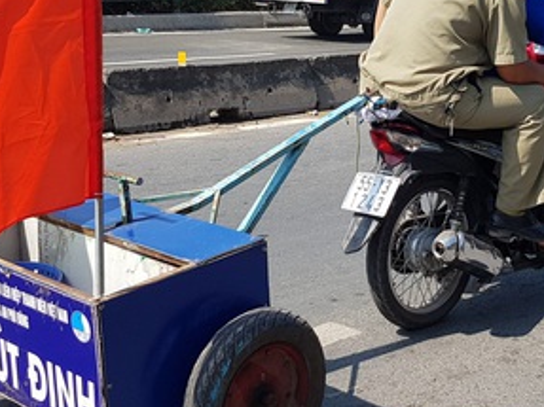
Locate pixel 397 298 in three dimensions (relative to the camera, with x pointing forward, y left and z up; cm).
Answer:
(475, -52, -40)

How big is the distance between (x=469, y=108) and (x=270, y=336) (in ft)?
5.15

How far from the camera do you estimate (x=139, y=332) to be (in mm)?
3320

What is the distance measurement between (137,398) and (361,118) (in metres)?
1.89

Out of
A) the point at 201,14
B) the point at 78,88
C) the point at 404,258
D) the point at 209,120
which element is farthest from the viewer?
the point at 201,14

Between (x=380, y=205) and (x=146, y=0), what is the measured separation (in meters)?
19.5

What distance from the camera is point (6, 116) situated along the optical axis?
10.5 feet

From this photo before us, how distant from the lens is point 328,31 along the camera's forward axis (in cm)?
2151

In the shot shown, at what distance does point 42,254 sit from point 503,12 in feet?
6.51

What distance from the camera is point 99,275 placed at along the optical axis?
133 inches

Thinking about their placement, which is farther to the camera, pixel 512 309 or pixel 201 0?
pixel 201 0

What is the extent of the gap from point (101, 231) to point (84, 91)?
1.47ft

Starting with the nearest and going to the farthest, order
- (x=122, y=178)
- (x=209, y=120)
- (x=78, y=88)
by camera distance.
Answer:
(x=78, y=88) < (x=122, y=178) < (x=209, y=120)

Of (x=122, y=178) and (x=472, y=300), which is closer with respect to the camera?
(x=122, y=178)

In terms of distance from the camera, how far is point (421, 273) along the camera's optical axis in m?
4.85

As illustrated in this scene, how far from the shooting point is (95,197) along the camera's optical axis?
3288 mm

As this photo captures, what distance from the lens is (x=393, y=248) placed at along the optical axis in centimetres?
473

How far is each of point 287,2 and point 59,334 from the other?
753 inches

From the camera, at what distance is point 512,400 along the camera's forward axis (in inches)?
163

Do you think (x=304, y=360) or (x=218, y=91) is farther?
(x=218, y=91)

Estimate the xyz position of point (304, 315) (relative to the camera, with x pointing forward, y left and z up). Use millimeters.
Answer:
(5087, -146, -496)

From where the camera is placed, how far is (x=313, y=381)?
362cm

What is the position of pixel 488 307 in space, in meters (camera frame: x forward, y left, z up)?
(5.23, -1.00, -0.49)
